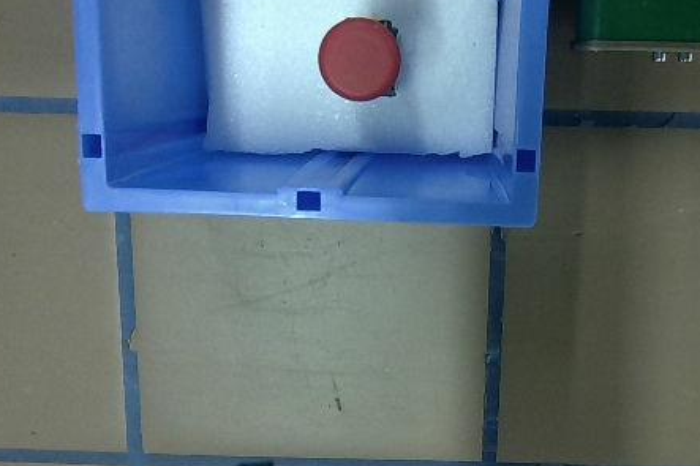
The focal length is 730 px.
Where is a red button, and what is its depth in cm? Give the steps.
Location: (361, 56)
Edge pixels: (360, 18), (360, 100)
Span in pixels = 100 − 18 = 82 px
True span ≈ 3.7 cm
Distance = focal length × true span ÷ span in pixels = 730 × 3.7 ÷ 82 = 32.9 cm
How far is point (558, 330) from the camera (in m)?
0.48
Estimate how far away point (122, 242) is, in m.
0.47
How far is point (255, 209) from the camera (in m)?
0.32
